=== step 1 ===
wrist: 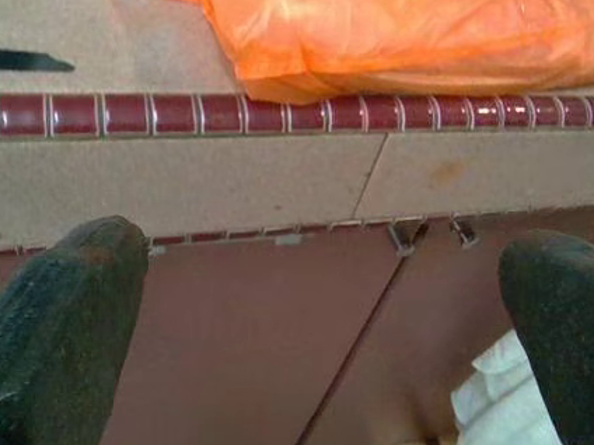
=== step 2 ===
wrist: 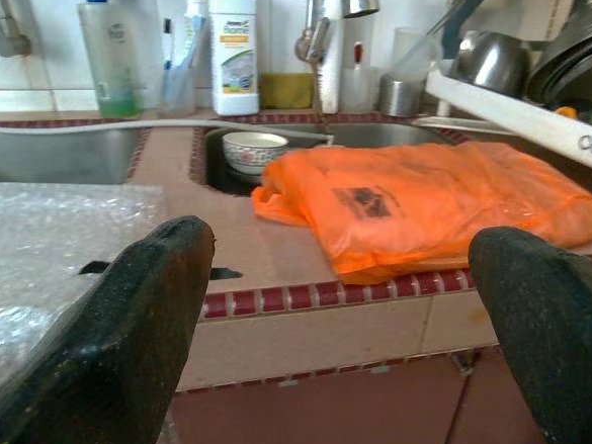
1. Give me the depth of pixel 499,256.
About 8.9cm
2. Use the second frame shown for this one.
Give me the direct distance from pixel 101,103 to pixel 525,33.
About 83.6cm
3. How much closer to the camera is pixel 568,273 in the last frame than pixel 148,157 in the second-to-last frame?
16.9cm
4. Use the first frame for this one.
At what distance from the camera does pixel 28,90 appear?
About 21.9cm
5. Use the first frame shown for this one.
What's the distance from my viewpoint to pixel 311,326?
About 51.6cm
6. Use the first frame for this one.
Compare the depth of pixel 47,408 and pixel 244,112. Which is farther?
Pixel 244,112
